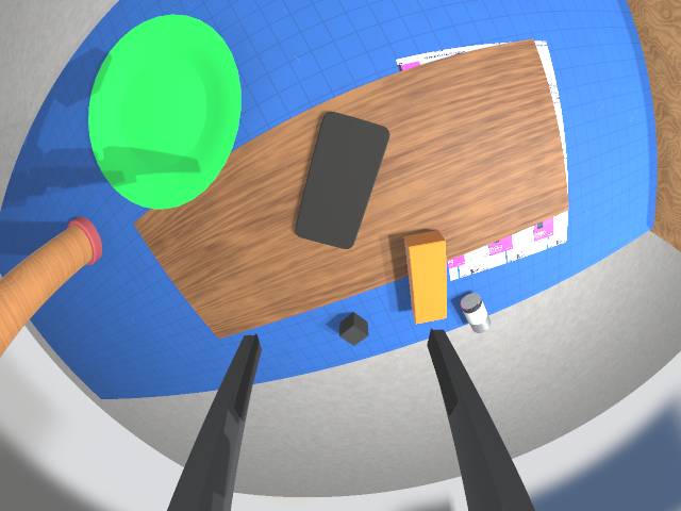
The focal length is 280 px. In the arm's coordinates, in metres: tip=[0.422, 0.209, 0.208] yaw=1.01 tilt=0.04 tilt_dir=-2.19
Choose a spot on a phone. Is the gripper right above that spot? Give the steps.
Phone: pixel (341, 179)
Where the gripper would land: (348, 188)
Gap right in the image ≈ -0.009 m
Gap up in the image ≈ 0.010 m
Image right, in the arm's axes = (cos(yaw), sin(yaw)) = (cos(1.01), sin(1.01)) = (0.532, 0.847)
Image up, in the arm's axes = (-sin(yaw), cos(yaw)) = (-0.847, 0.532)
Move = gap right × image right + gap up × image up = -0.009 × (0.532, 0.847) + 0.010 × (-0.847, 0.532) = (-0.013, -0.002) m
New position = tip + move = (0.422, 0.209) + (-0.013, -0.002) = (0.409, 0.207) m
Distance to move = √((-0.013)² + (-0.002)²) = 0.013 m
Lined up (within 0.02 m)? 0.013 < 0.02, so yes
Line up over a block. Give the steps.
Block: pixel (427, 276)
Where the gripper would land: (348, 188)
Gap right in the image ≈ 0.096 m
Gap up in the image ≈ -0.105 m
Image right, in the arm's axes = (cos(yaw), sin(yaw)) = (cos(1.01), sin(1.01)) = (0.532, 0.847)
Image up, in the arm's axes = (-sin(yaw), cos(yaw)) = (-0.847, 0.532)
Move = gap right × image right + gap up × image up = 0.096 × (0.532, 0.847) + (-0.105) × (-0.847, 0.532) = (0.140, 0.025) m
New position = tip + move = (0.422, 0.209) + (0.140, 0.025) = (0.562, 0.234) m
Distance to move = √(0.140² + 0.025²) = 0.142 m
Lined up to begin with (within 0.02 m)? 0.142 ≥ 0.02, so no
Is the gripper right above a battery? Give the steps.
Battery: pixel (475, 312)
Where the gripper would land: (348, 188)
Gap right in the image ≈ 0.180 m
Gap up in the image ≈ -0.170 m
Image right, in the arm's axes = (cos(yaw), sin(yaw)) = (cos(1.01), sin(1.01)) = (0.532, 0.847)
Image up, in the arm's axes = (-sin(yaw), cos(yaw)) = (-0.847, 0.532)
Move = gap right × image right + gap up × image up = 0.180 × (0.532, 0.847) + (-0.170) × (-0.847, 0.532) = (0.240, 0.062) m
New position = tip + move = (0.422, 0.209) + (0.240, 0.062) = (0.662, 0.271) m
Distance to move = √(0.240² + 0.062²) = 0.248 m
Lined up (within 0.02 m)? 0.248 ≥ 0.02, so no
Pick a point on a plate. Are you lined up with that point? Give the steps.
Plate: pixel (165, 111)
Where the gripper would land: (348, 188)
Gap right in the image ≈ -0.223 m
Gap up in the image ≈ 0.117 m
Image right, in the arm's axes = (cos(yaw), sin(yaw)) = (cos(1.01), sin(1.01)) = (0.532, 0.847)
Image up, in the arm's axes = (-sin(yaw), cos(yaw)) = (-0.847, 0.532)
Move = gap right × image right + gap up × image up = -0.223 × (0.532, 0.847) + 0.117 × (-0.847, 0.532) = (-0.218, -0.127) m
New position = tip + move = (0.422, 0.209) + (-0.218, -0.127) = (0.204, 0.082) m
Distance to move = √((-0.218)² + (-0.127)²) = 0.252 m
Lined up (within 0.02 m)? 0.252 ≥ 0.02, so no
